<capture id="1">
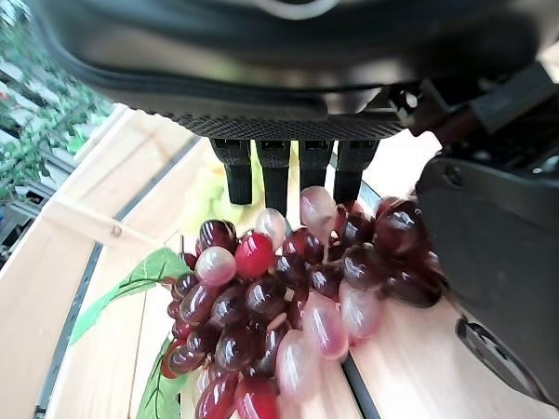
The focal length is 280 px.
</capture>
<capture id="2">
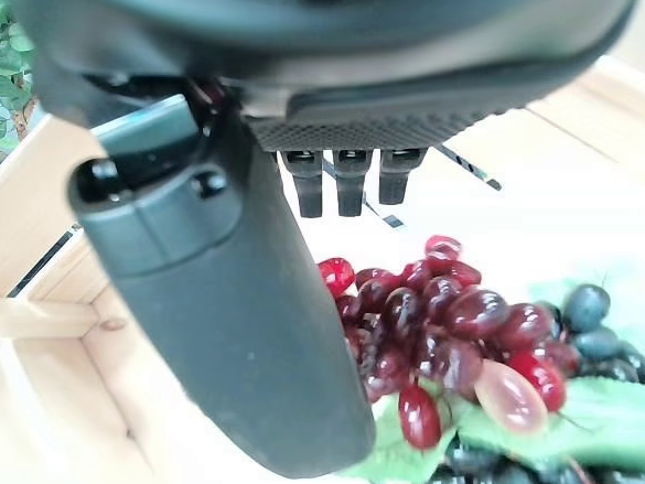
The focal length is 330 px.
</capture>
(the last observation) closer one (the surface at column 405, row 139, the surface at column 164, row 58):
The surface at column 164, row 58.
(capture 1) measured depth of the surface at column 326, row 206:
142 mm.
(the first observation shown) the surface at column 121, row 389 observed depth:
237 mm.
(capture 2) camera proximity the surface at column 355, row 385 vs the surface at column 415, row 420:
The surface at column 355, row 385.
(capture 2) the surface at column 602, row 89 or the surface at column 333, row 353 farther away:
The surface at column 602, row 89.
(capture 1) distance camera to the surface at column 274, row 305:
139 mm.
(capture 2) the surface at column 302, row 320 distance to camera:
66 mm.
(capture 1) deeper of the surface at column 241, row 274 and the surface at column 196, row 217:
The surface at column 196, row 217.
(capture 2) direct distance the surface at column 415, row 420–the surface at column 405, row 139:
99 mm.
